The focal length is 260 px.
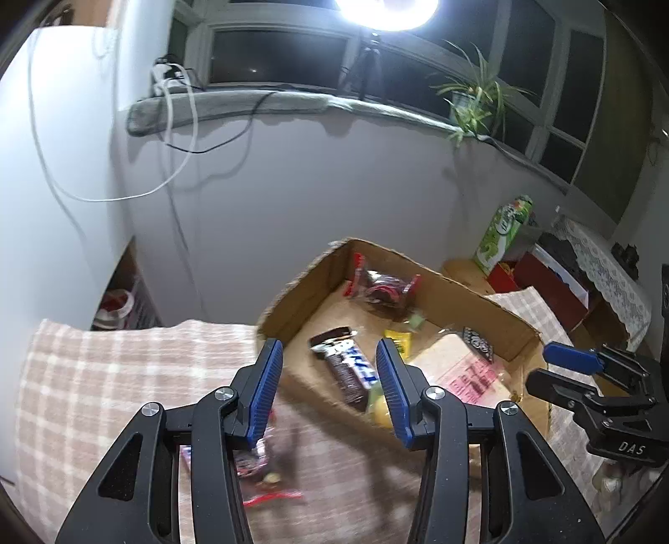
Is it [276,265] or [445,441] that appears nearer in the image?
[445,441]

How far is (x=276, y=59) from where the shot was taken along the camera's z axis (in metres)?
0.867

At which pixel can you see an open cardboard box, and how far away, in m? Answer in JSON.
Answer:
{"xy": [415, 268], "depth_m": 0.266}

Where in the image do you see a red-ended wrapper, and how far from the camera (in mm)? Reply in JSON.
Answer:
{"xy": [383, 289], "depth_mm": 252}

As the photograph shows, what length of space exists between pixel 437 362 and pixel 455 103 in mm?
723

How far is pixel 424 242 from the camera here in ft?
2.521

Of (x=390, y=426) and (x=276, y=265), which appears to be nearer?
(x=390, y=426)

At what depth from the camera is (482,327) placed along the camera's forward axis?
25.5 cm

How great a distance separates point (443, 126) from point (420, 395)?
65.4 centimetres

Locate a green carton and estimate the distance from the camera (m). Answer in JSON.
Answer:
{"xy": [504, 234], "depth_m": 0.730}

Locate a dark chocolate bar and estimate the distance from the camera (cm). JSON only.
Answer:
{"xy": [347, 368], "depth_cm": 20.0}

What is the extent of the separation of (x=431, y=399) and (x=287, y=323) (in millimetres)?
172

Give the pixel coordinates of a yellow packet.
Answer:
(397, 337)

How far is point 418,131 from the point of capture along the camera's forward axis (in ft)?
1.695

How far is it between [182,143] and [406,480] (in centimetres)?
63.1

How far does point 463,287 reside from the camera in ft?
0.816

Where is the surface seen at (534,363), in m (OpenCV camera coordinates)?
(0.223, 0.093, 0.202)

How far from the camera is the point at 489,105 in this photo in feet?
1.476

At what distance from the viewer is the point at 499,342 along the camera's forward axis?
0.819 feet

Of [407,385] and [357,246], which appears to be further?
[357,246]

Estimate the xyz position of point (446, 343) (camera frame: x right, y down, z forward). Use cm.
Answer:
(11.2, 6.2, 22.4)

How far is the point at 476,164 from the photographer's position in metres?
0.606
